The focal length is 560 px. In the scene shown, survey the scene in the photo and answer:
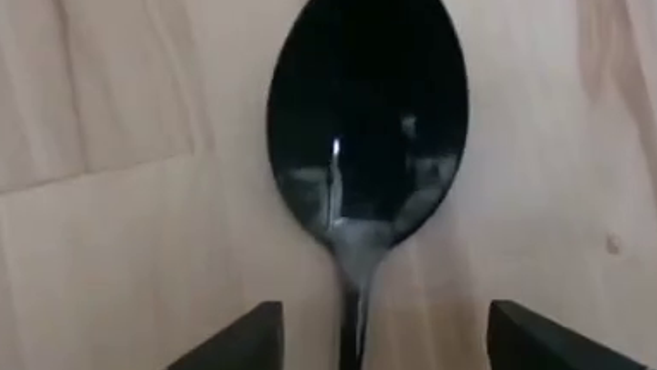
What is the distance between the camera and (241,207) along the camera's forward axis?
0.115m

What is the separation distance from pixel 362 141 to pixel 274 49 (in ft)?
0.097

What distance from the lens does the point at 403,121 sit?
10.6cm

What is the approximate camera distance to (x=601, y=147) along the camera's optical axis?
118 millimetres

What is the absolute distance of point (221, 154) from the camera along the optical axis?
0.380 ft

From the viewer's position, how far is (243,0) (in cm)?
11.9

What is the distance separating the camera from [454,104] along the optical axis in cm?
10.5

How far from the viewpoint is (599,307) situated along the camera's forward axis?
11.4 centimetres

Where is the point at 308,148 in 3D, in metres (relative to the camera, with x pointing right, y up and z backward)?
(-0.004, 0.007, -0.107)

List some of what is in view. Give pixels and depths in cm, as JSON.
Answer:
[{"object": "dark spoon bowl", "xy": [368, 95], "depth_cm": 10.6}]

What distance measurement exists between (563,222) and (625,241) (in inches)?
0.55

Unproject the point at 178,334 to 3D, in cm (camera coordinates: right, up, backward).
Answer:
(-3.1, -3.1, -11.2)

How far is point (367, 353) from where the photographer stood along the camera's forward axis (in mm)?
112

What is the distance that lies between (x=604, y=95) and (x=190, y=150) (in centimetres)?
8.8

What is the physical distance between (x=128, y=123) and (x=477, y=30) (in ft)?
0.249
